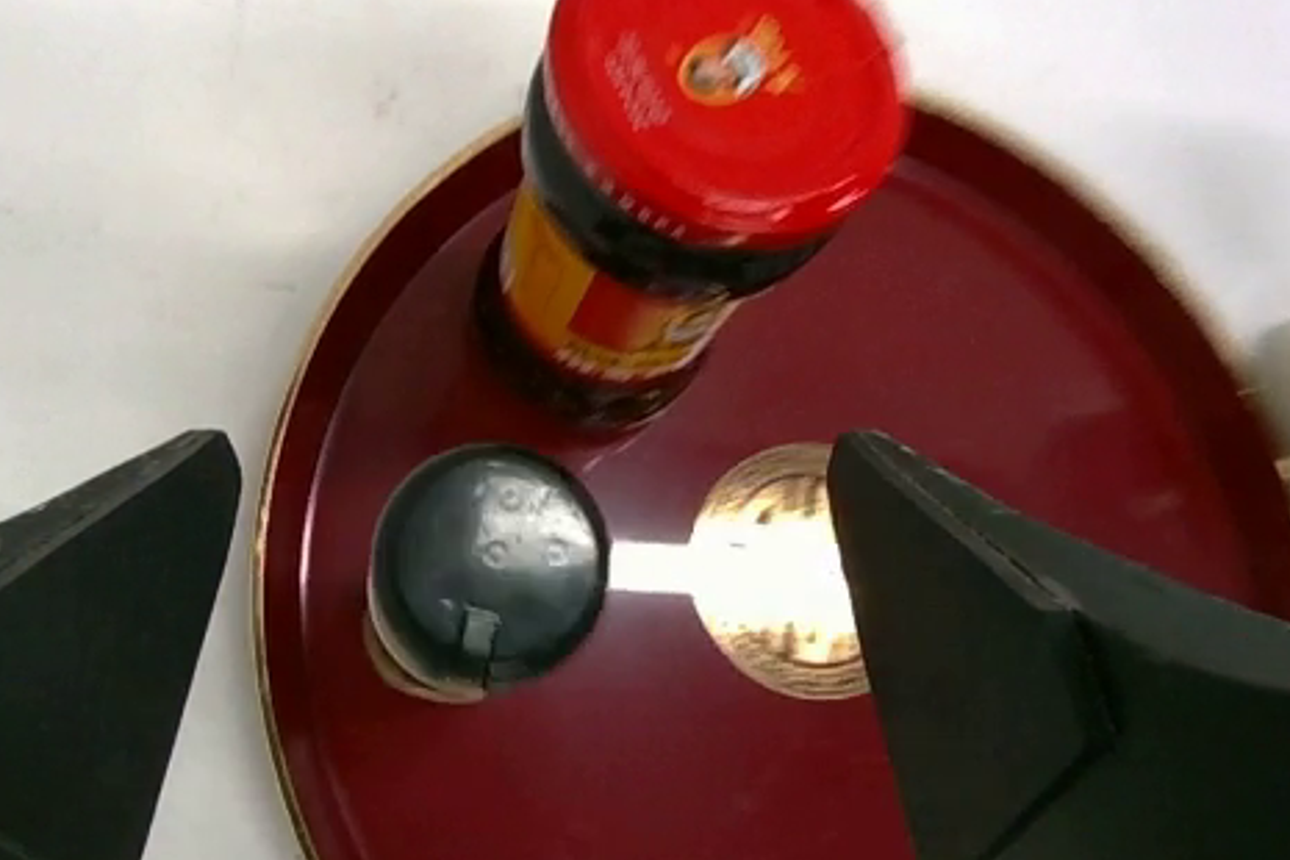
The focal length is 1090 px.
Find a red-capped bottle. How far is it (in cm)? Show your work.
Location: (714, 98)
Edges: (544, 57), (786, 274)
Apparent size = sqrt((786 - 544)**2 + (274 - 57)**2) = 325 px
True size ~ 5.8 cm
Distance = focal length * true size / apparent size = 1090 * 5.8 / 325 = 19.5 cm
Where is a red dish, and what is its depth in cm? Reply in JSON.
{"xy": [633, 819], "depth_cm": 27.1}
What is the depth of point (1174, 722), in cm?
6.8
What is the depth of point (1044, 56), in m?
0.392
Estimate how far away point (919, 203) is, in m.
0.353
